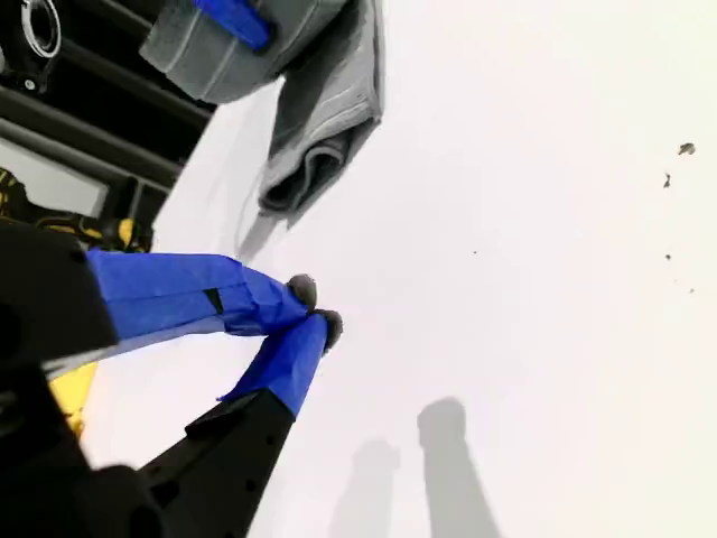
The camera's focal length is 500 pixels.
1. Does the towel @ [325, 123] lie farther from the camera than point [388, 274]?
yes
